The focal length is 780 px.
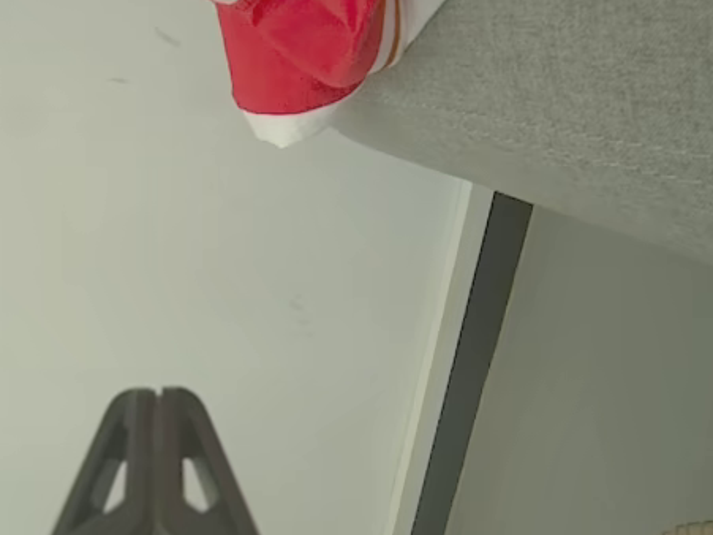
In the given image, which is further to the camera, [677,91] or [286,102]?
[286,102]

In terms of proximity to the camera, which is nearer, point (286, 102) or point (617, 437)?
point (286, 102)

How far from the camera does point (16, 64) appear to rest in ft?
1.816

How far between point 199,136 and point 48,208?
13.1cm

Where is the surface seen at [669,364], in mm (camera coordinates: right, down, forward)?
(221, 72, 607)

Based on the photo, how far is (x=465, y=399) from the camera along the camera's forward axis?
30.47 inches

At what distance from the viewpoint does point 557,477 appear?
69.9 centimetres

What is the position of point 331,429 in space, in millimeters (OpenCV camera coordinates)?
(-22, 154, 742)

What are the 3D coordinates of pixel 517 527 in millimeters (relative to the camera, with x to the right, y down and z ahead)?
(150, 241, 735)

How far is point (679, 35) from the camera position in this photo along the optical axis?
18.7 cm

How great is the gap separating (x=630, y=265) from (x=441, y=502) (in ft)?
1.020

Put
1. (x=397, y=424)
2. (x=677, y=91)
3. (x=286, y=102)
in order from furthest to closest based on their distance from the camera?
(x=397, y=424)
(x=286, y=102)
(x=677, y=91)

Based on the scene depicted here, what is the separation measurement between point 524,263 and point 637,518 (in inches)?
9.60

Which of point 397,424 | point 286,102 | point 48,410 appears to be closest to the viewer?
point 286,102

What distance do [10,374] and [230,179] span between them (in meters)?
0.246

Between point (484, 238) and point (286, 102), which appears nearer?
point (286, 102)

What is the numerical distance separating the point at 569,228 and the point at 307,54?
44.7cm

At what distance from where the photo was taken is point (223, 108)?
617mm

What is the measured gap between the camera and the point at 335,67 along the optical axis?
0.282 meters

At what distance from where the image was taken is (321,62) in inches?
11.38

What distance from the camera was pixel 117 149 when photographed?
0.597 m

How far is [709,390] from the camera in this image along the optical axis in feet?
1.883

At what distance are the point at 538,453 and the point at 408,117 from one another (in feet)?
1.538
